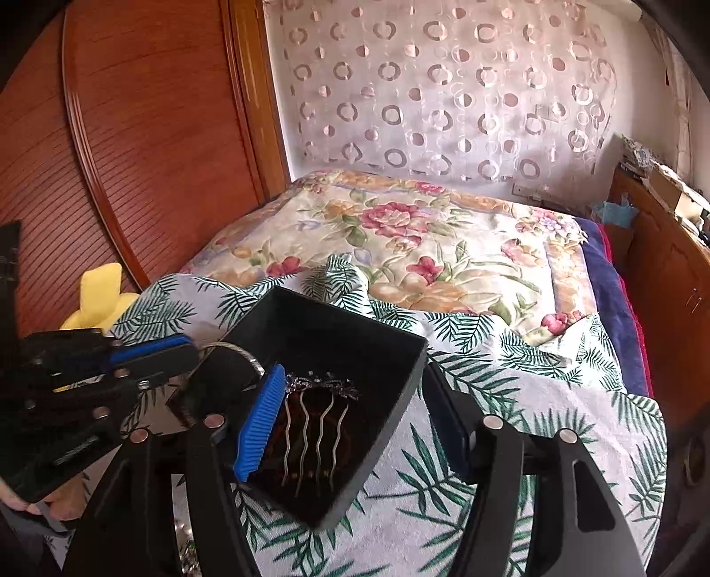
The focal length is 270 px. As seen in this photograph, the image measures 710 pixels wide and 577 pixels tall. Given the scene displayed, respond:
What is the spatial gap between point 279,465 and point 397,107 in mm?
1923

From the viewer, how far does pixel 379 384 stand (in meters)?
0.185

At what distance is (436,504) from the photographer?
5.21 inches

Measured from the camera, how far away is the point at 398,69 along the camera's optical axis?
125.3 cm

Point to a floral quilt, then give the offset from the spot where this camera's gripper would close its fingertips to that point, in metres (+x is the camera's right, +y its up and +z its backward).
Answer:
[422,249], offset (0.205, 0.188, -0.669)

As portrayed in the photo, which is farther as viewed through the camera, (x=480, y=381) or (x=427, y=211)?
(x=427, y=211)

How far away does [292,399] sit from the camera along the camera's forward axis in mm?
184

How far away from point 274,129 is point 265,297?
211.9cm

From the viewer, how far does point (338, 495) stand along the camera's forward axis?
10.2cm

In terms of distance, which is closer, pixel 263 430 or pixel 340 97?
pixel 263 430

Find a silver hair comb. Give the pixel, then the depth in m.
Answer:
[321,435], 0.165 m

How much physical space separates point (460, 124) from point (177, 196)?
64.02 inches

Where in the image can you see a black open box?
(402, 391)

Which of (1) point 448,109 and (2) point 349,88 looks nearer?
(1) point 448,109

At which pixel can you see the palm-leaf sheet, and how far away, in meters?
(510, 400), 0.176 meters

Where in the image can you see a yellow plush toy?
(100, 298)

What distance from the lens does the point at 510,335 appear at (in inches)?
20.54

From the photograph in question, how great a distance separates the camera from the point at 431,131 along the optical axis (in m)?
1.497

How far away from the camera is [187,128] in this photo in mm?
708

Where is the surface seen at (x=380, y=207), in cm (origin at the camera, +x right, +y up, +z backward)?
(10.6, 36.0, -102.8)

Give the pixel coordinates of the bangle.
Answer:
(240, 351)

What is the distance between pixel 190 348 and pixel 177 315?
0.651 ft

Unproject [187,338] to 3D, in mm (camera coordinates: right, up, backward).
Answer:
(-96, -23, -136)
